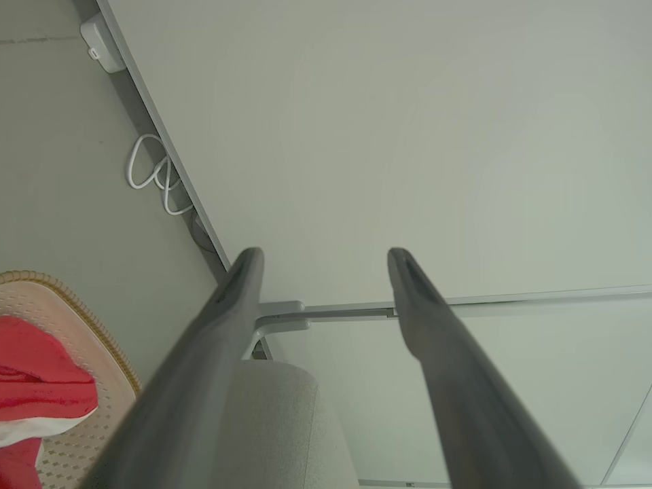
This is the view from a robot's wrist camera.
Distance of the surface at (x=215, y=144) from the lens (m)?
0.700
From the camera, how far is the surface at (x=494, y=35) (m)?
0.520
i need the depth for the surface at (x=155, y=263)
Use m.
0.746
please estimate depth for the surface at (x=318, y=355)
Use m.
1.102
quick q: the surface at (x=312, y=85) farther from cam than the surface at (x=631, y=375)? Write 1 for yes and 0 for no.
0
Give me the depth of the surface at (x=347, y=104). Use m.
0.616
